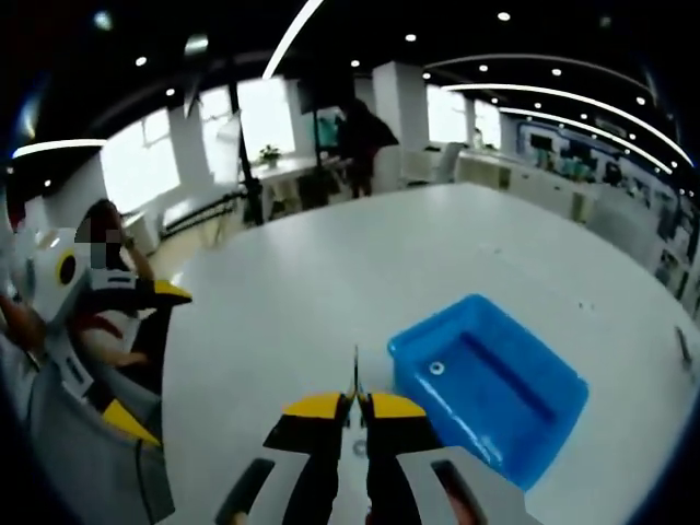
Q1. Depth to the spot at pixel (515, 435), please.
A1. Close to 13.5 centimetres.

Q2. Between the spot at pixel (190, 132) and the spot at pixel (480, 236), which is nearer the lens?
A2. The nearer one is the spot at pixel (480, 236).

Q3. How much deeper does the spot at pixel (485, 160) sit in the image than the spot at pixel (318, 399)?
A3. Roughly 216.4 centimetres.

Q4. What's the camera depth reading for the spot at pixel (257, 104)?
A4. I'd estimate 273.9 centimetres.

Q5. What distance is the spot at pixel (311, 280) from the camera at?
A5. That's 37.1 centimetres.

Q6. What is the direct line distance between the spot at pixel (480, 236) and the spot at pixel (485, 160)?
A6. Around 263.4 centimetres, point to point.

